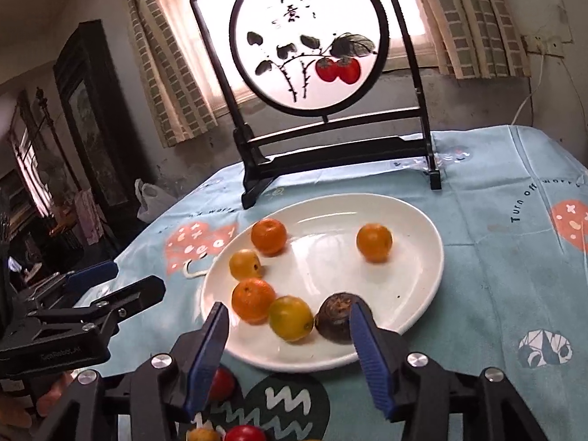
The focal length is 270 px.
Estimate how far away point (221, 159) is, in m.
1.344
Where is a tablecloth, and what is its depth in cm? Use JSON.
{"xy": [495, 268], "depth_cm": 20.5}
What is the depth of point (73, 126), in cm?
133.1
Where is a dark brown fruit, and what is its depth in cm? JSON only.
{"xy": [337, 317], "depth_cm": 20.6}
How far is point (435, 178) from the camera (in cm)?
36.7
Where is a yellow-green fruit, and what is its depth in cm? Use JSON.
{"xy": [290, 318], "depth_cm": 21.4}
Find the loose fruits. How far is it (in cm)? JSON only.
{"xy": [246, 440], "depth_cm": 15.0}
